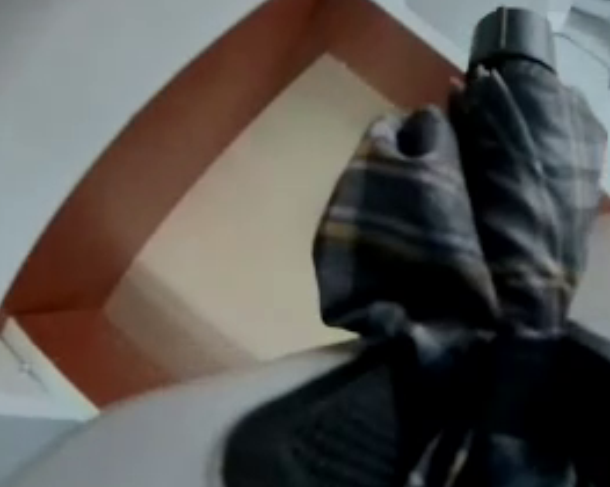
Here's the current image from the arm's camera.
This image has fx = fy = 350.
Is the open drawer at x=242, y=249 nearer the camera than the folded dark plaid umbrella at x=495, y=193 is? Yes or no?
No

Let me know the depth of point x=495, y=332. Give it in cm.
Roughly 8.0 cm from the viewpoint.

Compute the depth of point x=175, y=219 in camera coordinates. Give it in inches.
Close to 11.2 in.

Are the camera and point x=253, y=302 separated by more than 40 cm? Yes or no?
No

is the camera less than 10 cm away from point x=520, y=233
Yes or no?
Yes

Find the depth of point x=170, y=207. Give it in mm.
Somewhere near 281 mm.

